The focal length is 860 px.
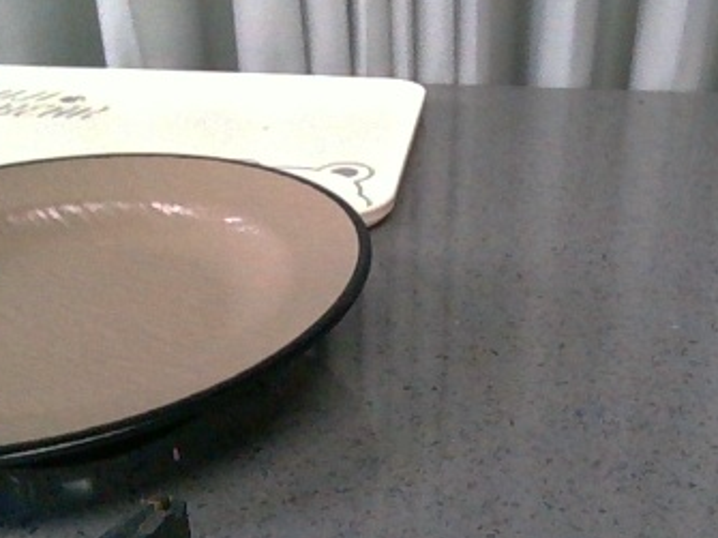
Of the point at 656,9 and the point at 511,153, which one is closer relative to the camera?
the point at 511,153

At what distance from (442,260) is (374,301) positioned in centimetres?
5.3

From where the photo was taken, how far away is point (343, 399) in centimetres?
31.7

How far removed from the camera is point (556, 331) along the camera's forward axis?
1.174 ft

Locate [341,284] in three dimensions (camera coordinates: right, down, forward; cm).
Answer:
(-0.5, 0.5, 29.3)

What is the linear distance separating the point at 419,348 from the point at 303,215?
2.89 inches

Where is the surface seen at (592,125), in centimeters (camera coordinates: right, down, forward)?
(17.0, -10.4, 61.4)

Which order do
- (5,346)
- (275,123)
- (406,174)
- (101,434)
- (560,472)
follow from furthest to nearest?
1. (275,123)
2. (406,174)
3. (5,346)
4. (560,472)
5. (101,434)

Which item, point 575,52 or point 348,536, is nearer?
point 348,536

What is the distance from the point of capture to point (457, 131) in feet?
1.968

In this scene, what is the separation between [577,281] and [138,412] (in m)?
0.235

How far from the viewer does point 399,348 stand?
0.349 metres

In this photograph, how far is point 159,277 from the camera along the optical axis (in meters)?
0.365

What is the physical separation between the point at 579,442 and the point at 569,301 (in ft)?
0.347

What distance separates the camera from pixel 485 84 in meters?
0.729

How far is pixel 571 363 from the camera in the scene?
33.4cm

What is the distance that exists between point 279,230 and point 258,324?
0.077 meters

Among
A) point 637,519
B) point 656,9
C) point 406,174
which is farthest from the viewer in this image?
point 656,9

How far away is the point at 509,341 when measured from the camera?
35.2 cm

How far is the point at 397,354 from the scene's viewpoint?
0.344 meters

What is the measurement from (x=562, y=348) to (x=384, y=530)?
0.128m

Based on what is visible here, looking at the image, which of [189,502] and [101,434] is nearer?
[101,434]

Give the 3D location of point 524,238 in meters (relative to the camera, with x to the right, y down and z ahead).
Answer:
(0.087, -0.015, 0.443)
